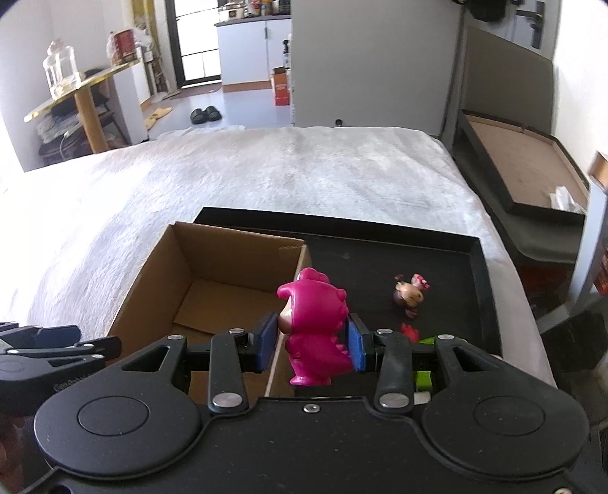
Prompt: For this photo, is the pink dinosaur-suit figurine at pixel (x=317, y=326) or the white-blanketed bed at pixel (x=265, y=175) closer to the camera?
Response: The pink dinosaur-suit figurine

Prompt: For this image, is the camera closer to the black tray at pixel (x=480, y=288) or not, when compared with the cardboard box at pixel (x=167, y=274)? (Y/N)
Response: N

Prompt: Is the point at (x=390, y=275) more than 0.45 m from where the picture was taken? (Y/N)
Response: N

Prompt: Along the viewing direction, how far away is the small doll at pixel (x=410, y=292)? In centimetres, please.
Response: 28.8 cm

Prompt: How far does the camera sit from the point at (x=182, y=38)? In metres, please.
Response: 2.109 m

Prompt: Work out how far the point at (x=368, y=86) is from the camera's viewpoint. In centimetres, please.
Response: 130.1 cm

